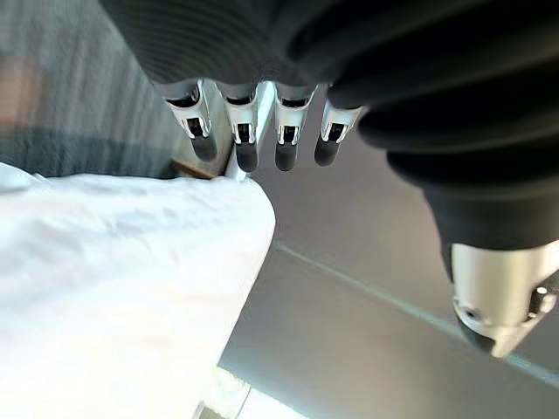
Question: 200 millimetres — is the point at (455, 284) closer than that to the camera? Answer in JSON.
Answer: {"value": true}

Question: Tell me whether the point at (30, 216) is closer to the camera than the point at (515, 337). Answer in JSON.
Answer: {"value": false}

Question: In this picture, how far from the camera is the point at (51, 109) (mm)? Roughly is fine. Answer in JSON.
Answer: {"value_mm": 696}

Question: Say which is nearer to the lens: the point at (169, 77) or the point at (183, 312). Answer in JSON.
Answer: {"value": "point at (169, 77)"}

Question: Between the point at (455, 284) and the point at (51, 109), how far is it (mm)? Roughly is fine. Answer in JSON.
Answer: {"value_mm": 942}

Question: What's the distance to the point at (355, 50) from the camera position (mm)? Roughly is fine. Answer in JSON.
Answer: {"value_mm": 59}

